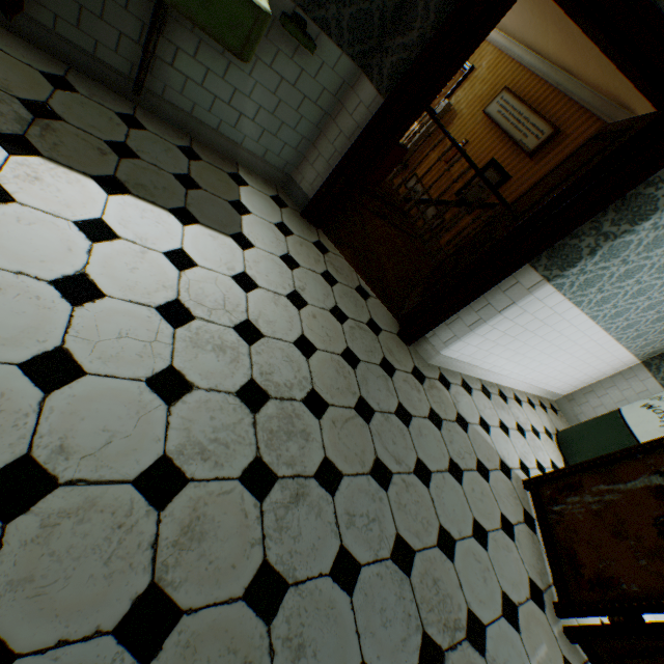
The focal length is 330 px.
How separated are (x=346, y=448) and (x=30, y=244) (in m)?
1.82

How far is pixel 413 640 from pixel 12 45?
402 centimetres

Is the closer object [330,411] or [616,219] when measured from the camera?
[330,411]

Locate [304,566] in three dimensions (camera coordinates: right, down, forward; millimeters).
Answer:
(-117, 1000, 1412)

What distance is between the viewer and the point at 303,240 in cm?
301

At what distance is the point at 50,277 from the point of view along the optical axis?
142 centimetres

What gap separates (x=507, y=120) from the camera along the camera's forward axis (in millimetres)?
6895

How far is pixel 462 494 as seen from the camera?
2383 millimetres

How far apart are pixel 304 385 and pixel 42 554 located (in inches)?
50.5

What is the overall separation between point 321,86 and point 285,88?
0.94 ft

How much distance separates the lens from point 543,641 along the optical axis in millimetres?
2062

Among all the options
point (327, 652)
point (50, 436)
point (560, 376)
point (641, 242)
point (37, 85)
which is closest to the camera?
point (50, 436)

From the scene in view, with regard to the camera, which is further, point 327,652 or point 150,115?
point 150,115

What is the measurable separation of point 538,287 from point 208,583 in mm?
2754

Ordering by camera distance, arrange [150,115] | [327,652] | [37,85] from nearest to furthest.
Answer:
1. [327,652]
2. [37,85]
3. [150,115]

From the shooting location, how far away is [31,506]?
1008 mm

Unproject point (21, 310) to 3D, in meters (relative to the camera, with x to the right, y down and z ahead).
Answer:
(-1.20, -0.08, 1.28)

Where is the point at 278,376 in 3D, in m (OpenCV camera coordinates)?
(-0.31, 0.25, 1.92)

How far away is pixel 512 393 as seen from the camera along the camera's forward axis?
4188mm

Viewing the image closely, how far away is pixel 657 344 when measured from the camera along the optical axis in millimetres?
4102

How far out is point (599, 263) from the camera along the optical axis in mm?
2426

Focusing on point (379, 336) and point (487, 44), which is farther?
point (487, 44)

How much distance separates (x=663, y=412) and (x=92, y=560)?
4.89m
